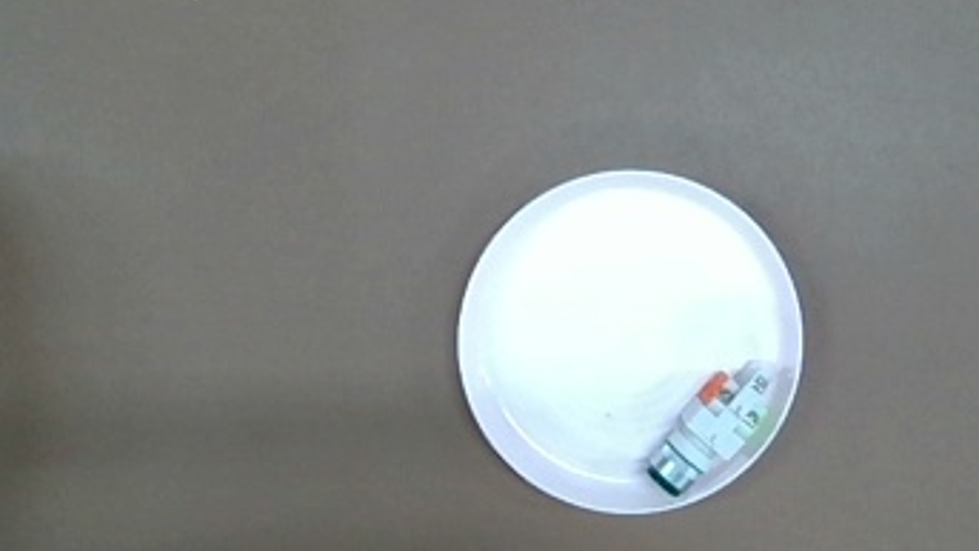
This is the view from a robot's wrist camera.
The plate width?
(a) 0.762 meters (b) 0.375 meters (c) 0.185 meters (d) 1.547 meters
c
What distance is the plate from the camera at?
(a) 1.180 meters (b) 0.604 meters
b
